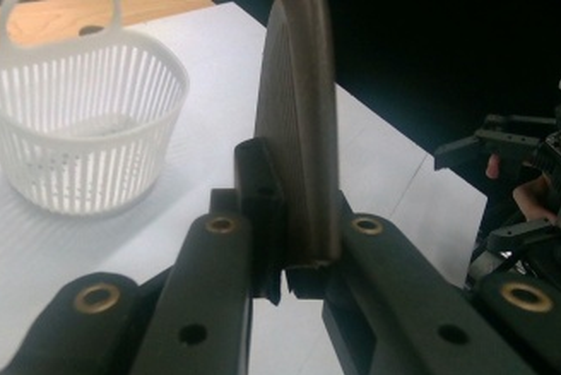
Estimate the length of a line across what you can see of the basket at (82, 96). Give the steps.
Physical size ≈ 12.8 cm
Edges: (82, 38), (82, 214)
Size in the image = 214 − 38 = 176 px
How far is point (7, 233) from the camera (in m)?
0.259
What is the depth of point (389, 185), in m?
0.467
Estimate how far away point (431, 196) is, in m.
0.490
